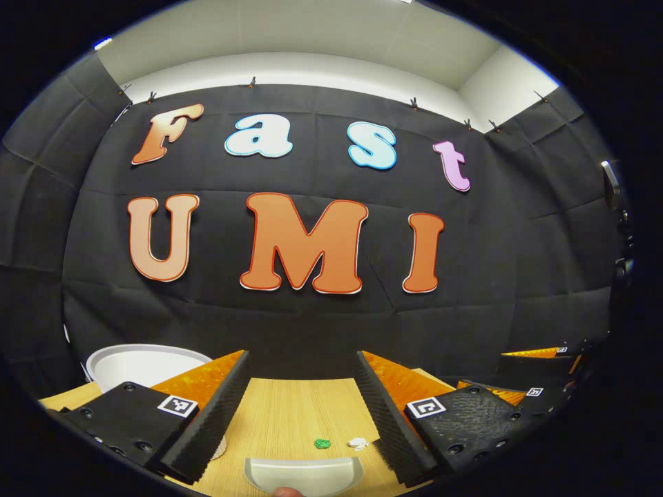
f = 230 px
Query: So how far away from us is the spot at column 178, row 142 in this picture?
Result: roughly 55.5 cm
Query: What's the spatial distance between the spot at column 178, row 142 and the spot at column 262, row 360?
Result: roughly 88.2 cm
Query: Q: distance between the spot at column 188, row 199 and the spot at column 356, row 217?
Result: roughly 49.5 cm
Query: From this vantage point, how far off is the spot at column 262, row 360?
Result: roughly 55.9 cm
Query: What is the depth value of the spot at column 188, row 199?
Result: roughly 53.3 cm
